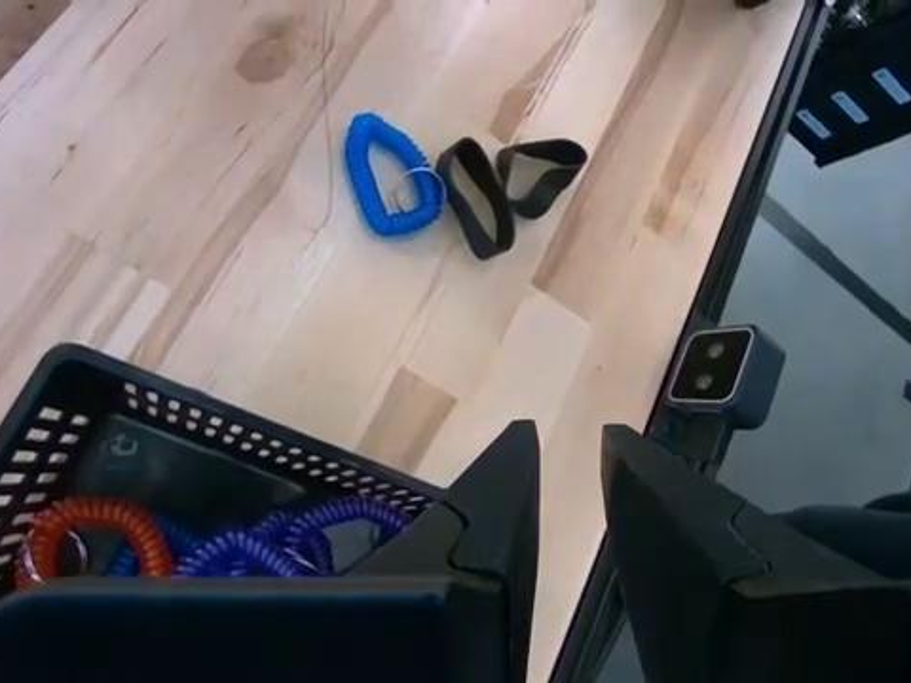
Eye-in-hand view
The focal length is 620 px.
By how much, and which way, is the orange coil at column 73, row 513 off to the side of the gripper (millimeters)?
left: 159 mm

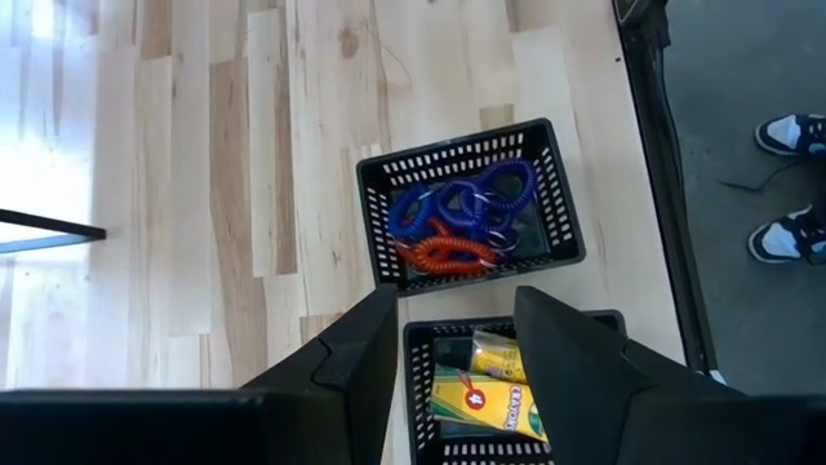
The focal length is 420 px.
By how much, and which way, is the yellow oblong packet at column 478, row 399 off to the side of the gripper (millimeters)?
right: 36 mm

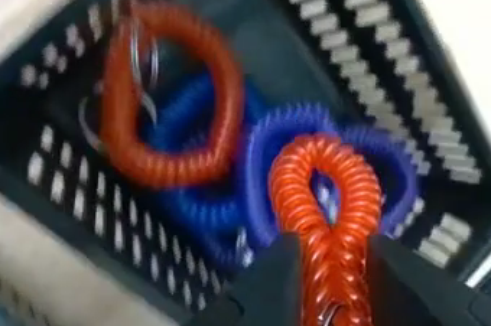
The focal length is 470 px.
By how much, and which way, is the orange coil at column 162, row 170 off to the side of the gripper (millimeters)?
left: 48 mm

